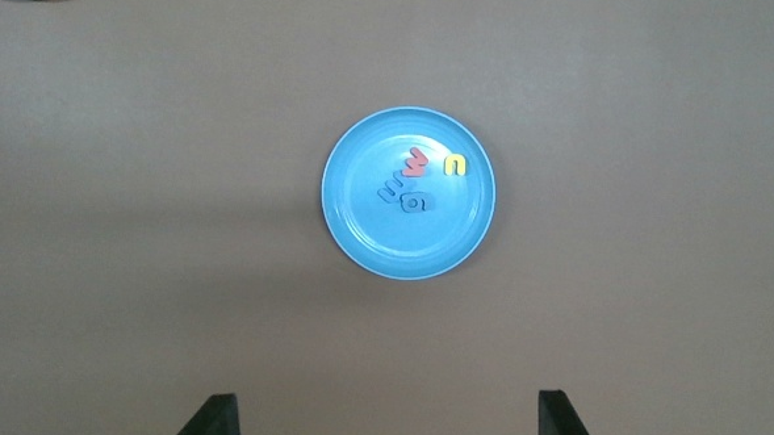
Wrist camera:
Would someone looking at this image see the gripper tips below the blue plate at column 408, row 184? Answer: Yes.
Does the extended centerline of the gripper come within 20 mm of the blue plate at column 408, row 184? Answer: No
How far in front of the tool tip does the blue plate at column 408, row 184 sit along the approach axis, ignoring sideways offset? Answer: The blue plate at column 408, row 184 is 0.439 m ahead.
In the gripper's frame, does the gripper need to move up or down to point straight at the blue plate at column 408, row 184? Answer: It's up.
